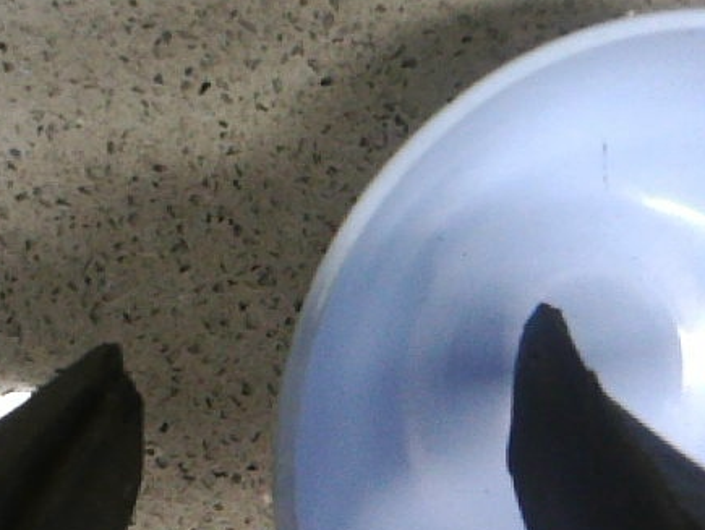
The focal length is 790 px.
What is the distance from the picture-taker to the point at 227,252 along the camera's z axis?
0.167 meters

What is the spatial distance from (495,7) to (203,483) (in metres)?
0.119

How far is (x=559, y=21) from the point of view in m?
0.174

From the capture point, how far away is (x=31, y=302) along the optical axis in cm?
16.1

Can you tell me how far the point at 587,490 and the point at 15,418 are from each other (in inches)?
2.56

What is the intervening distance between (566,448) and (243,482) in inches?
3.53

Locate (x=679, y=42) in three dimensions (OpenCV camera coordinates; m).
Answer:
(0.050, -0.034, 0.122)

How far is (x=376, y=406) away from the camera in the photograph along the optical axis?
0.149 metres

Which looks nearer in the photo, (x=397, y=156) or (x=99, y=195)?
(x=397, y=156)

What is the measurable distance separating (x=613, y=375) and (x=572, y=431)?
7.9 centimetres

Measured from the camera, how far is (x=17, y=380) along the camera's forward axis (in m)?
0.162

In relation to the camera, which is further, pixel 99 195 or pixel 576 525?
pixel 99 195

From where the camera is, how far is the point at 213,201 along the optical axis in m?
0.165

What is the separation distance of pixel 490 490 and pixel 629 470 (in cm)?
8.1

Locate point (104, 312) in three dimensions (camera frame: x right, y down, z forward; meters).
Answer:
(-0.051, 0.010, 0.164)

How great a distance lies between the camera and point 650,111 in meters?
0.140

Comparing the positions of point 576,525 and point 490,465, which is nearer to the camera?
point 576,525

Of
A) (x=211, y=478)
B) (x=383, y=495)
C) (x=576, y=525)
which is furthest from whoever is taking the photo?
(x=211, y=478)

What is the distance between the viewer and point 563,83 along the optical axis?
0.407 feet

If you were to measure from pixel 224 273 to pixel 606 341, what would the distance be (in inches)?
3.26

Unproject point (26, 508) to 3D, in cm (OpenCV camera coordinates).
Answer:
(-3.2, 2.4, 8.0)

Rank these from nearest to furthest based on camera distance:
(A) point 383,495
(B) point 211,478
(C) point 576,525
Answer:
(C) point 576,525 → (A) point 383,495 → (B) point 211,478

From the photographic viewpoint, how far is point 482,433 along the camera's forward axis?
0.168 m
